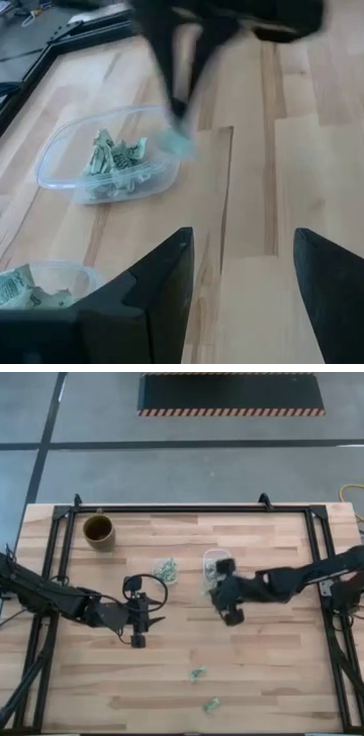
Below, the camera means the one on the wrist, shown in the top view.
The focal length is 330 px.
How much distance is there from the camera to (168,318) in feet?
0.23

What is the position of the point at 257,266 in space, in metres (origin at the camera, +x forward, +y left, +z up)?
(0.241, -0.057, -0.064)

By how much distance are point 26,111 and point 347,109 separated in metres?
0.47

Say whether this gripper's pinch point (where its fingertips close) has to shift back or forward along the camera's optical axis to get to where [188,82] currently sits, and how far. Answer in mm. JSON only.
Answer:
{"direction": "forward", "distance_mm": 122}

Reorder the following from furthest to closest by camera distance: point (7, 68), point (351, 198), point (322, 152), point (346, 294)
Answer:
point (7, 68), point (322, 152), point (351, 198), point (346, 294)

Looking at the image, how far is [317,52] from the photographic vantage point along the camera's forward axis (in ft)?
1.25

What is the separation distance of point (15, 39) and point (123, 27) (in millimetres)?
3478

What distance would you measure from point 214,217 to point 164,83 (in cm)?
12.0

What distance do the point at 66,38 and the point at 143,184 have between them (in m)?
0.45

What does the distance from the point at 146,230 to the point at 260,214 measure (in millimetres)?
103

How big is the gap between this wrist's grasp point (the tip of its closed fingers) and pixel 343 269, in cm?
4.0

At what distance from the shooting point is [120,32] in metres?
0.59

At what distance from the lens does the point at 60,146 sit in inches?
17.34

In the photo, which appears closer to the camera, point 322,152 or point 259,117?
point 322,152

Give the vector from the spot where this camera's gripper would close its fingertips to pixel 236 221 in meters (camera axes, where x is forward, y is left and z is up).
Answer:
(0.166, -0.025, -0.013)

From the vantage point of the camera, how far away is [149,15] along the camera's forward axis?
20.6 centimetres

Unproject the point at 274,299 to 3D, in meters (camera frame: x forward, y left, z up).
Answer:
(0.222, -0.065, -0.081)

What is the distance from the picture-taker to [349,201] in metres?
0.25

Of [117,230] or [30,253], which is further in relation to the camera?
[30,253]

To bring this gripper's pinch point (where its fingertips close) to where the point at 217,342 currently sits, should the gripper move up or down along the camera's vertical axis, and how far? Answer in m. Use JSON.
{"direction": "down", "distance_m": 0.088}

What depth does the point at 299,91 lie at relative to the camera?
34.7 centimetres

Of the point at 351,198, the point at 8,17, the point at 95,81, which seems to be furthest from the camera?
the point at 8,17

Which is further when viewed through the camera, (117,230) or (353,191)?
(117,230)

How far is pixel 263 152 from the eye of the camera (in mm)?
310

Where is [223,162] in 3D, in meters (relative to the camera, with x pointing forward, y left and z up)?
(0.322, -0.041, 0.019)

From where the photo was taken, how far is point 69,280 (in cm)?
29.7

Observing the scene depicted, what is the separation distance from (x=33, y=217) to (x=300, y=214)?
279 millimetres
